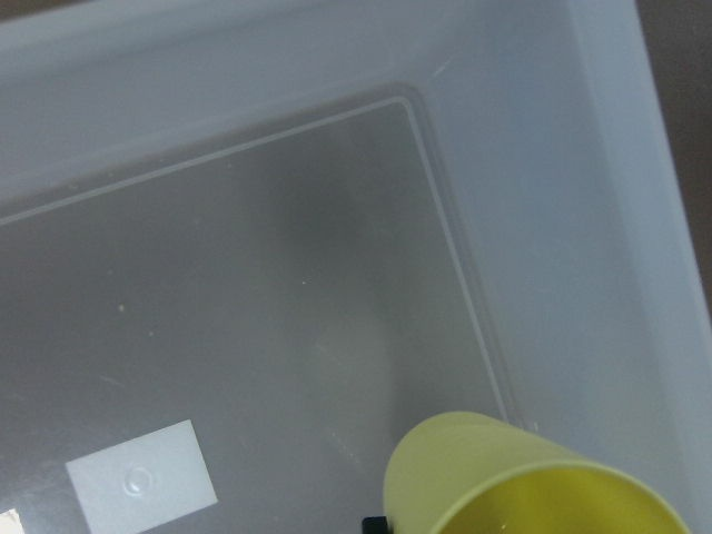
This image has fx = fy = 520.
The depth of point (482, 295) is 8.6 in.
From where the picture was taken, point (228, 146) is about 7.5 in away.
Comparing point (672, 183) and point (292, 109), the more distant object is point (672, 183).
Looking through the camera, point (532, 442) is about 7.5 in away.
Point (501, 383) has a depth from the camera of 8.7 in.
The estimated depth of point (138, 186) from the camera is 7.3 in.
